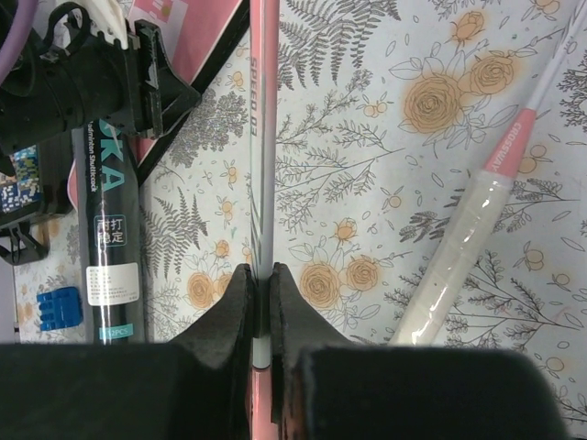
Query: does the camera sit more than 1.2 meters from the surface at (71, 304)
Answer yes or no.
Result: no
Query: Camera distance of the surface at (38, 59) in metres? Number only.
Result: 0.262
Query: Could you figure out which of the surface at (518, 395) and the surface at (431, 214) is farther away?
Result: surface at (431, 214)
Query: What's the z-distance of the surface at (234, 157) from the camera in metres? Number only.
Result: 0.400
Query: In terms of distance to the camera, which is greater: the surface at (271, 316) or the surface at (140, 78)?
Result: surface at (140, 78)
